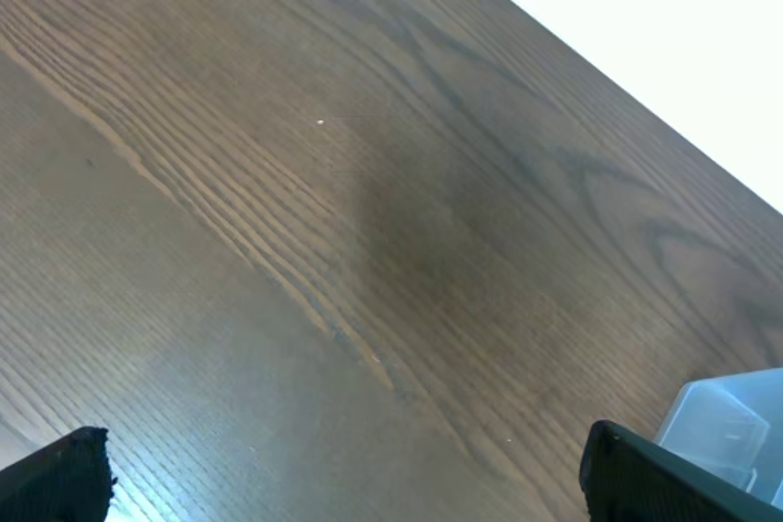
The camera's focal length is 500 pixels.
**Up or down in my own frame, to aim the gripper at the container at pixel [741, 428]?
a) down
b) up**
a

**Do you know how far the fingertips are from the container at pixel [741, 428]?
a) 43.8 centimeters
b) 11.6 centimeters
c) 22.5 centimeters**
a

